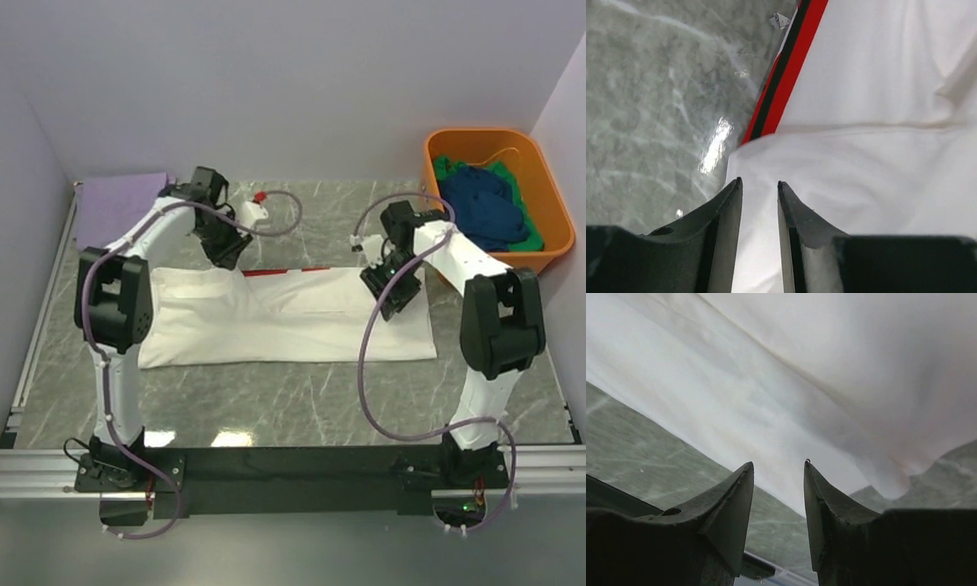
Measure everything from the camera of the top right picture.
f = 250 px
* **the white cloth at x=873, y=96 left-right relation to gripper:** right
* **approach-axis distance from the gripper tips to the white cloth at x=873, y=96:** 7.6 cm
